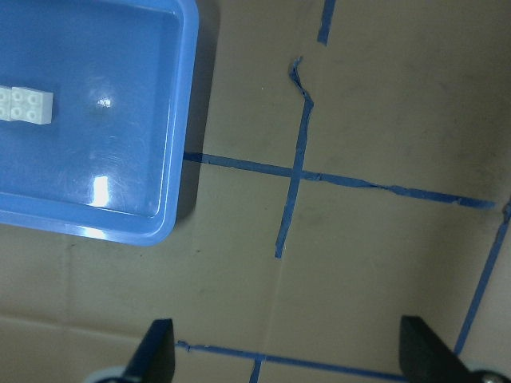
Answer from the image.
(1) How much should the hand move up or down, in its own frame, to line up with the blue tray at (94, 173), in centimeters? Return JSON. Count up as positive.
Solution: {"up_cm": 5.0}
(2) What is the vertical displacement of the white block at (30, 104) from the gripper axis in the gripper frame, in centimeters? Return JSON. Use signs: + is up.
Solution: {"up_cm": 12.1}
(3) How far should I advance the hand so its fingertips are level with the white block at (30, 104), in centimeters? Return JSON.
Solution: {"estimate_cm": 22.4}
(4) How much farther forward along the gripper's pointing direction is the blue tray than the fingertips, in centimeters? Return JSON.
Solution: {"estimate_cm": 25.6}
(5) Tell me the sideways distance I'd have to cover to line up with the white block at (30, 104). Give it in centimeters. Return JSON. Use signs: + is right.
Solution: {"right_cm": -23.9}
